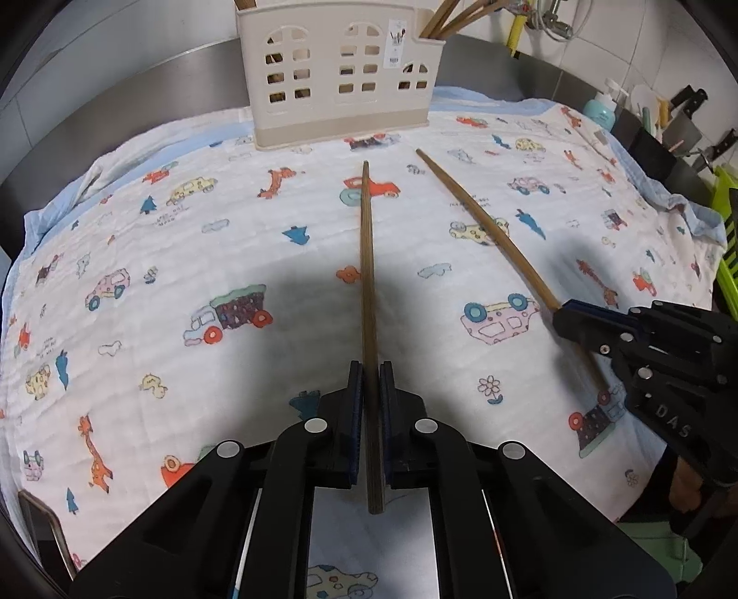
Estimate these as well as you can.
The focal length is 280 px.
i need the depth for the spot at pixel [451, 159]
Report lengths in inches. 9.4 inches, roughly.
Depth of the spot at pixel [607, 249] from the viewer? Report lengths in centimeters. 19.9 centimeters or so.
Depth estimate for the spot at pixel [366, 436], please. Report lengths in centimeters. 11.5 centimeters, roughly.
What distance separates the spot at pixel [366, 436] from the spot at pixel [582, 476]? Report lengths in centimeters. It comes to 12.7 centimeters.
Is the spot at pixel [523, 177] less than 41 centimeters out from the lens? yes
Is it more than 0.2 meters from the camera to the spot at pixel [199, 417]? no
